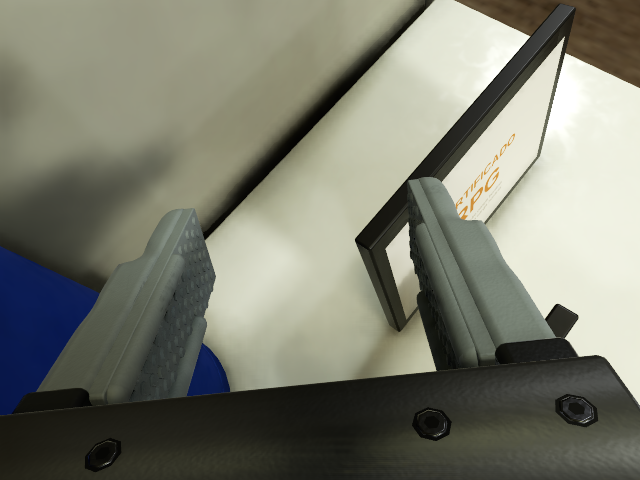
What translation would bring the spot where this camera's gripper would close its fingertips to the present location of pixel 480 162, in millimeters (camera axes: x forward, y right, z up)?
(209, 130, 57)

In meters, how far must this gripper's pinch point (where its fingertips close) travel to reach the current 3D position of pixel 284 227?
0.356

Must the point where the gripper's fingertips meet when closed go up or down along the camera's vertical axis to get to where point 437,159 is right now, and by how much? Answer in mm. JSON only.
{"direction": "up", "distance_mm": 51}

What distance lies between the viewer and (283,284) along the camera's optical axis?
483 millimetres

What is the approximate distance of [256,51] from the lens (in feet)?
1.394

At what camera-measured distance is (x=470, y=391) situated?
0.204ft

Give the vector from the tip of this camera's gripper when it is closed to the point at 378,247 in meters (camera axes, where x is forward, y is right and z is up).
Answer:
(0.149, 0.043, -0.008)

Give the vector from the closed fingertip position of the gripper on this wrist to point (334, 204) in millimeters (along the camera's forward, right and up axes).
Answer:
(357, 20, 36)

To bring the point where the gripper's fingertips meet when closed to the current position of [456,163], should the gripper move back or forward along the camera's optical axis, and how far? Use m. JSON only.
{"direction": "forward", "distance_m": 0.174}

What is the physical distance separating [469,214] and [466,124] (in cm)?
11.3

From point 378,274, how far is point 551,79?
0.742 ft

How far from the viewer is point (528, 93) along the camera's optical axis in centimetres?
36.3

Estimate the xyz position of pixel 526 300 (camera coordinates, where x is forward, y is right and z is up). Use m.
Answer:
(0.090, 0.040, -0.012)

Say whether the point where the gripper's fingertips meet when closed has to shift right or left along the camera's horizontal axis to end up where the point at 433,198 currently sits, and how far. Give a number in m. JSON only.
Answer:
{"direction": "right", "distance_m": 0.036}

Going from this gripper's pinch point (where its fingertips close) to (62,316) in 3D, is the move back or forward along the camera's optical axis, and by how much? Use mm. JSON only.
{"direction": "forward", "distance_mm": 67}

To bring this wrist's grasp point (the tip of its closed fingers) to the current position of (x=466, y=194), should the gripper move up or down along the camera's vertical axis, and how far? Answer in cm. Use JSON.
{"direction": "up", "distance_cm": 3.4}

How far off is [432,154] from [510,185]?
189mm

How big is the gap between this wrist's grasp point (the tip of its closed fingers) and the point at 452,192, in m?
0.226

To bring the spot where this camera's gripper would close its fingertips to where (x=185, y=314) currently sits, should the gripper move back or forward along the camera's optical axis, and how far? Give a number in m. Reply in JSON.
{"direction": "back", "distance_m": 0.025}

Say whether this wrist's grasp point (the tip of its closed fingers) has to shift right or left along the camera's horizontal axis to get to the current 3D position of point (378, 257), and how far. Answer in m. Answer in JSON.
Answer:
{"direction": "right", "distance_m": 0.044}
